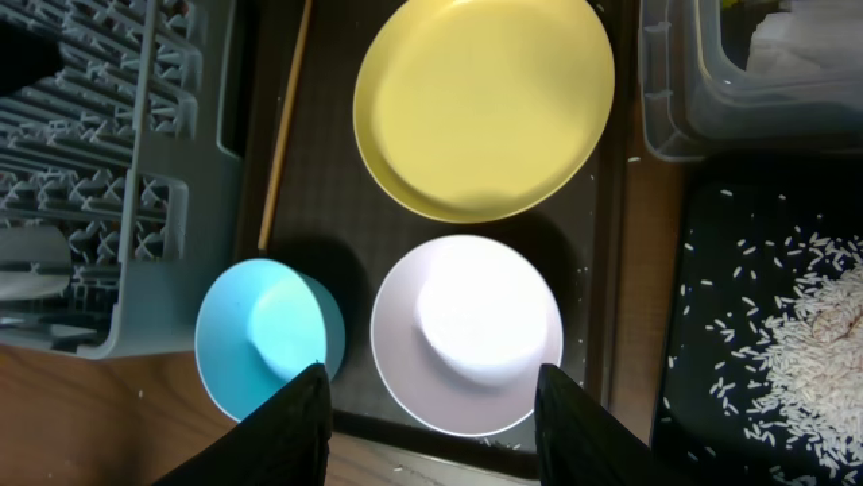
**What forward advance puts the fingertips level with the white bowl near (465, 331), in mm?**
181 millimetres

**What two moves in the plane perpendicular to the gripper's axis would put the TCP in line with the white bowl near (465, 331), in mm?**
25 millimetres right, 113 millimetres down

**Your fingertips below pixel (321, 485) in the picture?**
no

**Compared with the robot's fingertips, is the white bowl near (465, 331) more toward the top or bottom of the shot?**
top

